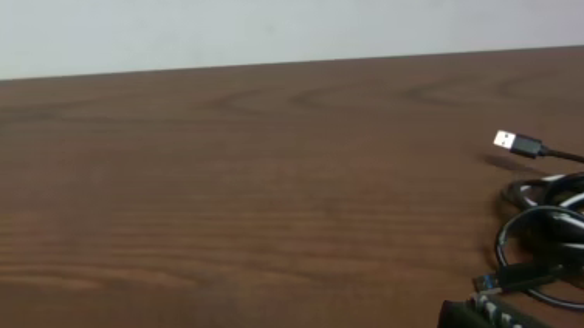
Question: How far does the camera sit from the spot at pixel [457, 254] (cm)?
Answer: 34.7 centimeters

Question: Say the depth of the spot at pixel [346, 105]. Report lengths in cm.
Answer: 51.8 centimeters

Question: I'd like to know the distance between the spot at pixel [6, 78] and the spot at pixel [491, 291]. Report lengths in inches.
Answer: 22.8 inches

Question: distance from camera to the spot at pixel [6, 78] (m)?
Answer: 0.589 meters

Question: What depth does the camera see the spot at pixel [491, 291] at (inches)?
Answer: 12.6 inches

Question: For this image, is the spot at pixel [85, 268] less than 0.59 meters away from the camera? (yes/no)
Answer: Yes

